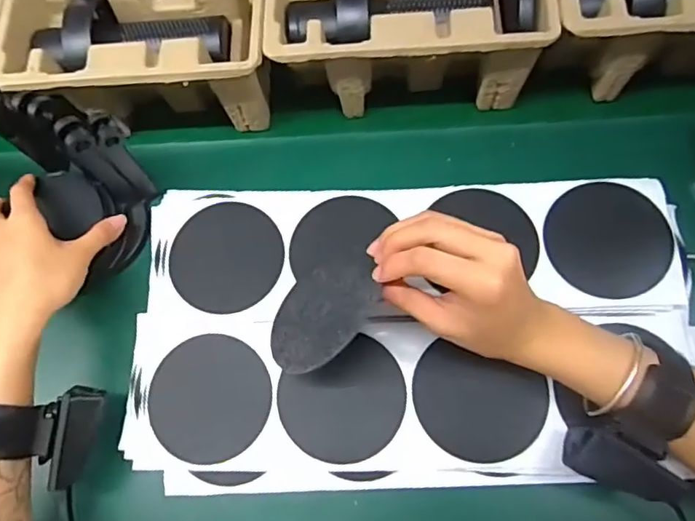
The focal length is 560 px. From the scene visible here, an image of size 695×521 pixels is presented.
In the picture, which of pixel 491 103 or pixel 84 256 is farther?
pixel 491 103

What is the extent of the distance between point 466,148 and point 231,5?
247 mm

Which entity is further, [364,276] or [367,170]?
[367,170]

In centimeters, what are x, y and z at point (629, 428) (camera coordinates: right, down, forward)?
(18.1, 10.8, 36.4)

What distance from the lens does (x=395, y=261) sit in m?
0.326

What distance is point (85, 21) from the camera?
0.456 metres

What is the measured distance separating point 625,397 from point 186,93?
442mm

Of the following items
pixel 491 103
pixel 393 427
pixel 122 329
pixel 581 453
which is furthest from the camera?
pixel 491 103

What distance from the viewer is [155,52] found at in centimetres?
44.0

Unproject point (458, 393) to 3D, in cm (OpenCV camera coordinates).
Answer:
(8.1, 9.8, 41.2)

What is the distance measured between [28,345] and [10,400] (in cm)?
3.7

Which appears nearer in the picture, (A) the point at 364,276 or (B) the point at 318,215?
(A) the point at 364,276

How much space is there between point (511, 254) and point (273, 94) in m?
0.313

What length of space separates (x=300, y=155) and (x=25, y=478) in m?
0.355

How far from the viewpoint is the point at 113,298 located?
0.470 m

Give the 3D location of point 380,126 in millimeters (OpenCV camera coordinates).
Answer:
(31, -126, 529)

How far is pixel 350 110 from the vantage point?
51.9 centimetres

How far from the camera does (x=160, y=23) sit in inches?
19.63

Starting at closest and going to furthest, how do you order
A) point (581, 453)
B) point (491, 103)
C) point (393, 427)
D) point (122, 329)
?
1. point (581, 453)
2. point (393, 427)
3. point (122, 329)
4. point (491, 103)

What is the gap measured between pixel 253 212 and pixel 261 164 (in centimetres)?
11.0

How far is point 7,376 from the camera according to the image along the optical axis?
365 mm

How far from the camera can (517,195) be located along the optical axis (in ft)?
1.505

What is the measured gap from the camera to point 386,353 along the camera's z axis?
421 millimetres
